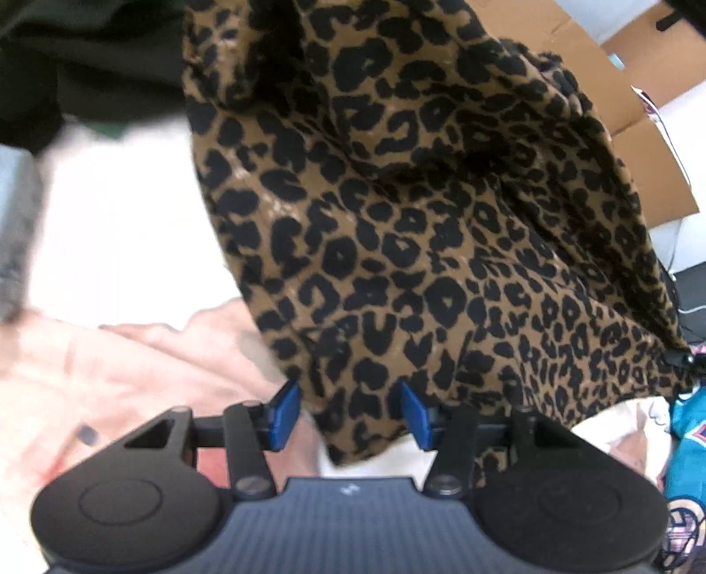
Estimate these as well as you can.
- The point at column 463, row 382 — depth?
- Around 16.7 centimeters.
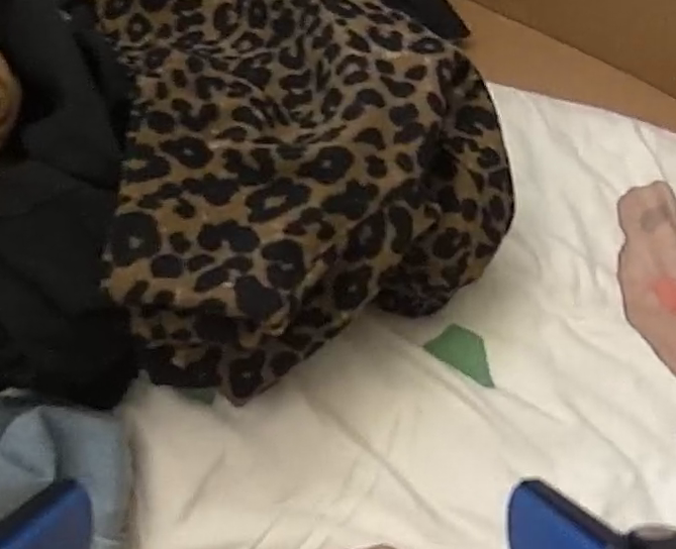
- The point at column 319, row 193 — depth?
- Around 37.4 centimeters.
